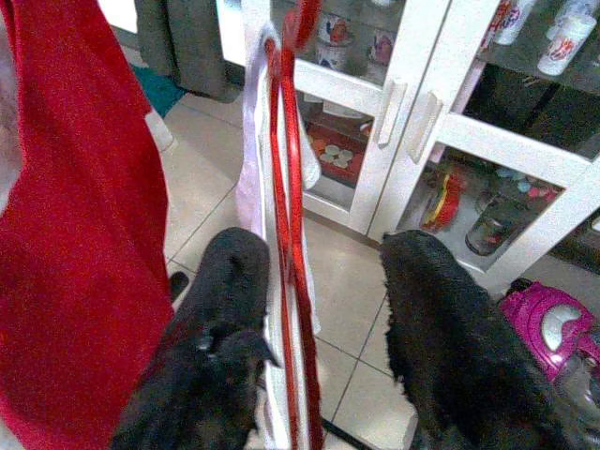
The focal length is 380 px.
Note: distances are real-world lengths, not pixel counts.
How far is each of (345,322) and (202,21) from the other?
2.979ft

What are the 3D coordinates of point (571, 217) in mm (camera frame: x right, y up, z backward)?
(514, 4, -714)

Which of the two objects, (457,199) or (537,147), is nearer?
(537,147)

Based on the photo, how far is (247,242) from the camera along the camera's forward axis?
90 mm

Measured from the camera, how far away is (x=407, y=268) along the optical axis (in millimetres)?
85

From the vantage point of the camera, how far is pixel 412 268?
3.28 inches

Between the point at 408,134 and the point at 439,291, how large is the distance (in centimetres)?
75.2

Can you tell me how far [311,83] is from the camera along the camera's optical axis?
0.796 m

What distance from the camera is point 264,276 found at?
8.5 centimetres

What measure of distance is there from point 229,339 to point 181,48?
1.262 m

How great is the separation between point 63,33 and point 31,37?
0.040 m

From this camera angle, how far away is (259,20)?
0.713 meters

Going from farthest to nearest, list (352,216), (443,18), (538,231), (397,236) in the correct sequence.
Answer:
(352,216)
(538,231)
(443,18)
(397,236)

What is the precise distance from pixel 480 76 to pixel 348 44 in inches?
12.26

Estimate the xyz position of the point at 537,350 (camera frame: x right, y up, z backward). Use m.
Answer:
(0.491, -0.270, -0.778)

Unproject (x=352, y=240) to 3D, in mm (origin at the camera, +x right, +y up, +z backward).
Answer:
(154, -61, -1103)

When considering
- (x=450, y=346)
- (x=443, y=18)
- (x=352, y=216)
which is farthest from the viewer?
(x=352, y=216)

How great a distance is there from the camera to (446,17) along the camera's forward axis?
581 millimetres

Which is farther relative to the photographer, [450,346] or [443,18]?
[443,18]

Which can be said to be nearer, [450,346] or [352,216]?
[450,346]

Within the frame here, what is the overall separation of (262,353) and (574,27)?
2.328ft

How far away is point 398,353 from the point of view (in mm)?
82

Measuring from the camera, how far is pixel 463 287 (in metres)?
0.072
